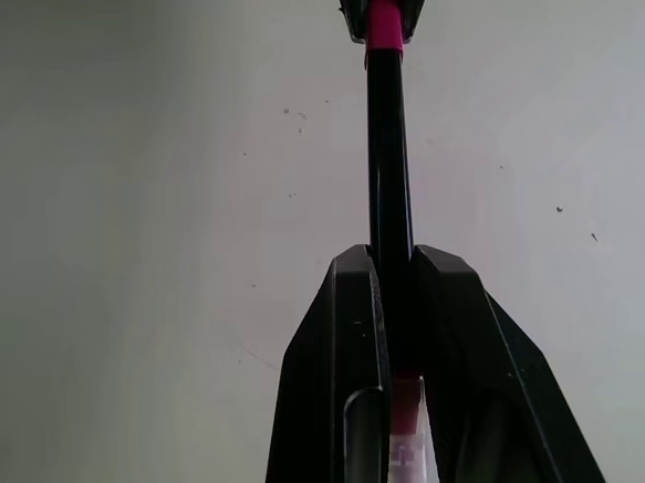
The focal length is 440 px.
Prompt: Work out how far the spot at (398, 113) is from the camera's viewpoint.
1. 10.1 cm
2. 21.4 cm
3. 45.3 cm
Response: 1

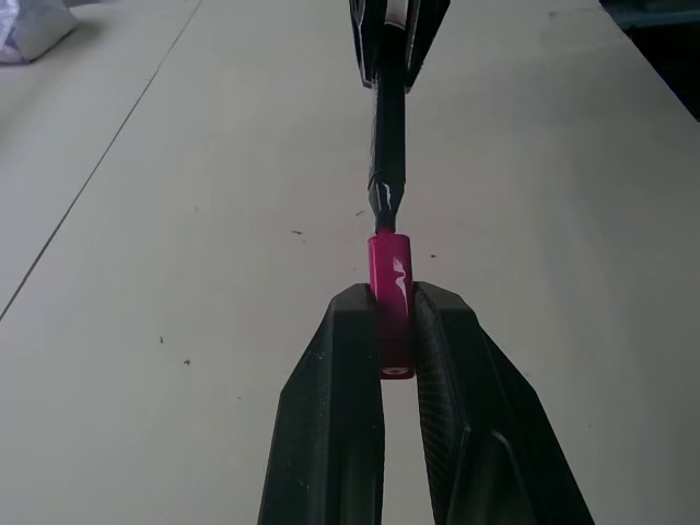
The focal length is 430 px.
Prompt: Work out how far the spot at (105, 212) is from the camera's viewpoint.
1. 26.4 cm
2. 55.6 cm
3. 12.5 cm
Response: 1

